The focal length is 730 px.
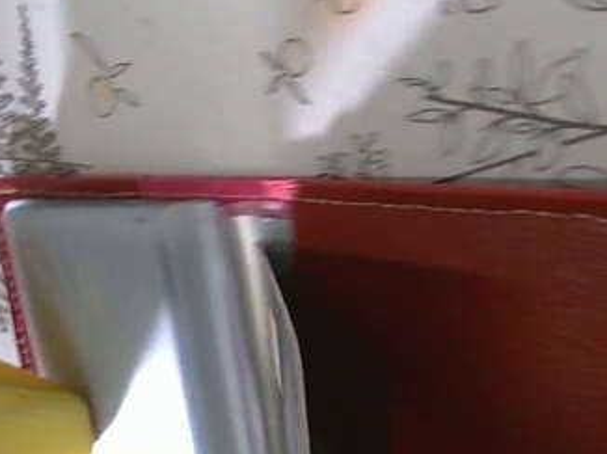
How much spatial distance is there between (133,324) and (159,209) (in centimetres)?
2.6

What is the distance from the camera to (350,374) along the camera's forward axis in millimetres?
113

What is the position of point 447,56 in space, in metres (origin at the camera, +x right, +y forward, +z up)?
(0.019, 0.096, 0.022)

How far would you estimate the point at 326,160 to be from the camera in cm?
11.4

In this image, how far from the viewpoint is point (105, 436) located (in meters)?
0.165

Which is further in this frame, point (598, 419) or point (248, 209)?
point (248, 209)

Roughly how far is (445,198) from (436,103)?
0.50 inches

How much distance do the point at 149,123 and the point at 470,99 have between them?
0.220ft

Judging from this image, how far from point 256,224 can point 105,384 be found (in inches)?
2.40

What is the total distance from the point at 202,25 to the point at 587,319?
0.078 metres

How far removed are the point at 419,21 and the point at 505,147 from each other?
0.020 metres

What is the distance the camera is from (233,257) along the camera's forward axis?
12.5cm

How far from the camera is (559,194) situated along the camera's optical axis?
0.286 ft

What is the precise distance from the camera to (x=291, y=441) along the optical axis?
12.3cm

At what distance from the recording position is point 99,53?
0.477ft

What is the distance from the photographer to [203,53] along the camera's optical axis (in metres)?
0.126

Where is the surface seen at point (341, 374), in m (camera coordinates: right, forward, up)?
(0.006, 0.114, -0.024)

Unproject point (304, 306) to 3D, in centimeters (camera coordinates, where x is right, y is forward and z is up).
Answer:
(0.0, 11.7, -1.3)

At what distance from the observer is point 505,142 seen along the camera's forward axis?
0.093 m

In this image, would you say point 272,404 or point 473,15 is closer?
point 473,15

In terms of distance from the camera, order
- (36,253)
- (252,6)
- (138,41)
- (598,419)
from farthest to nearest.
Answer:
(36,253)
(138,41)
(252,6)
(598,419)

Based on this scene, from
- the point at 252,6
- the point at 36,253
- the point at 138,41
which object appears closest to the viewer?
the point at 252,6

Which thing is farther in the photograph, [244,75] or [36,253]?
[36,253]
